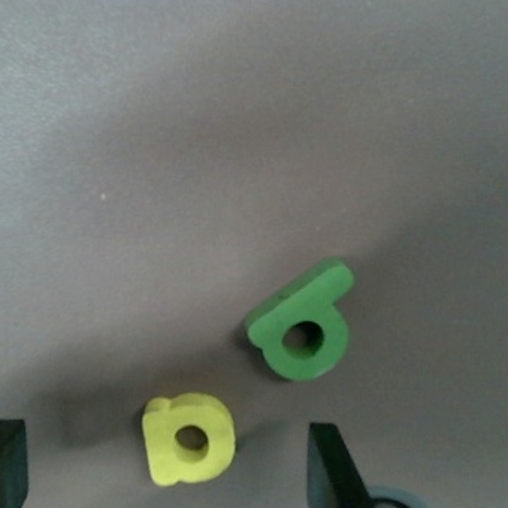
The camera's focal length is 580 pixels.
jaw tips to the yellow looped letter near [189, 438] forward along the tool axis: 0.5 centimetres
